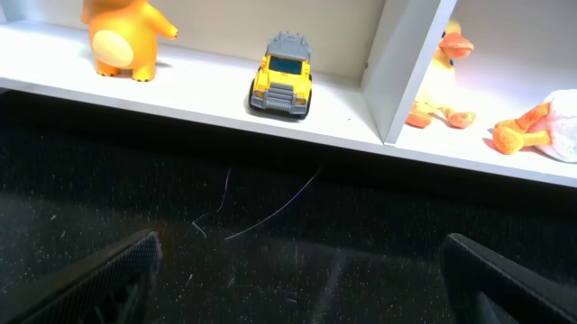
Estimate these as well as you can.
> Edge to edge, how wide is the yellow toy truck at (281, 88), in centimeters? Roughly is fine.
About 5 cm across.
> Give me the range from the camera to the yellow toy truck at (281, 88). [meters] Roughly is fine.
I'd say 0.28 m.
